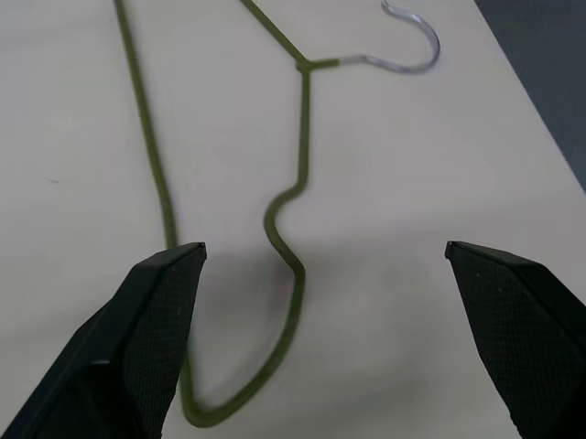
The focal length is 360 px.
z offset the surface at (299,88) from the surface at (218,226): 36 mm.
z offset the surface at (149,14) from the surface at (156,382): 99 mm.
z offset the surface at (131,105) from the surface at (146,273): 76 mm.
